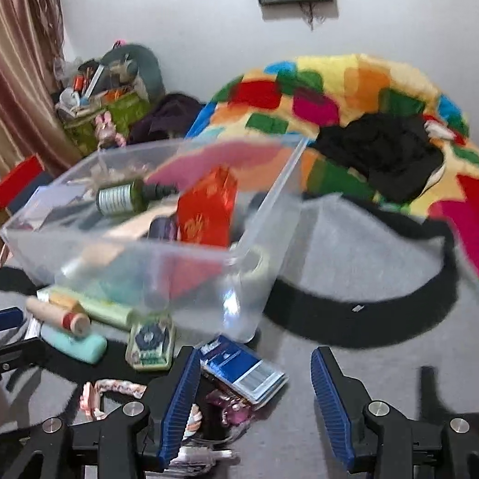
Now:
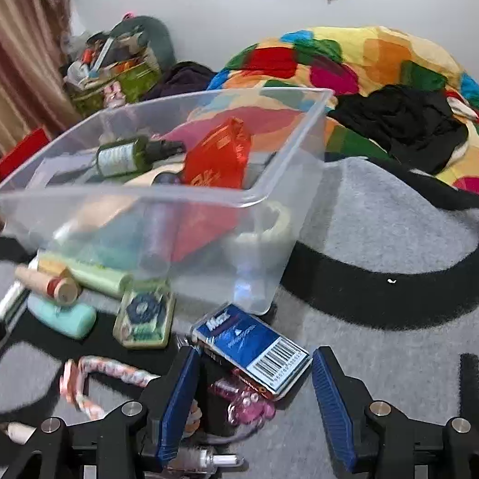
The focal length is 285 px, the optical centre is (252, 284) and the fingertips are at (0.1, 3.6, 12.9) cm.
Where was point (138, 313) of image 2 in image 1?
[146, 341]
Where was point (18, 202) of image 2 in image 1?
[27, 239]
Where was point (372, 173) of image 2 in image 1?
[345, 211]
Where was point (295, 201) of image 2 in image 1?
[275, 244]
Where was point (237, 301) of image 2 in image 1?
[226, 331]
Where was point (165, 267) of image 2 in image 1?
[165, 302]
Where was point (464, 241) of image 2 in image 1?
[426, 269]
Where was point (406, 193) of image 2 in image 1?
[376, 227]
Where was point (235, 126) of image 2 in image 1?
[222, 175]
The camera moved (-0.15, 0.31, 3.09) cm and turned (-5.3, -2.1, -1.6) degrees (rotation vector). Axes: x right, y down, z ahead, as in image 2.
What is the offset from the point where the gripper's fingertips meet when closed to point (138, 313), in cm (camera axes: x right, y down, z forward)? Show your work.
In image 1: (146, 341)
Lens distortion: too large to triangulate
Depth ≈ 13.8 cm
Right of the camera ≈ -5.8 cm
Down from the camera ≈ 1.5 cm
Offset = (right, down, depth) - fingertips = (-5.8, 1.5, 13.8) - (0.1, 3.6, 12.9) = (-5.9, -2.1, 0.9) cm
Would closing now pinch that exact spot? no
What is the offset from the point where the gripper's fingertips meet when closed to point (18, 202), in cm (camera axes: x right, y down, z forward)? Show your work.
In image 1: (27, 239)
Lens distortion: too large to triangulate
Depth ≈ 14.8 cm
Right of the camera ≈ -17.0 cm
Down from the camera ≈ -6.0 cm
Offset = (right, down, depth) - fingertips = (-17.0, -6.0, 14.8) - (0.1, 3.6, 12.9) = (-17.1, -9.6, 1.9) cm
Would closing now pinch that exact spot? no
